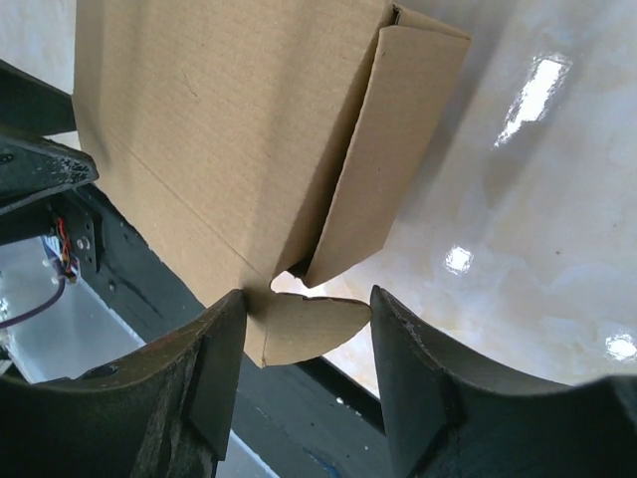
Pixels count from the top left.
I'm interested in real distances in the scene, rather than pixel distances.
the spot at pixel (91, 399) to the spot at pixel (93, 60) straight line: 19.7 centimetres.
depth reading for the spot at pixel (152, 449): 6.1 centimetres.
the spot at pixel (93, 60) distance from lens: 18.7 centimetres.
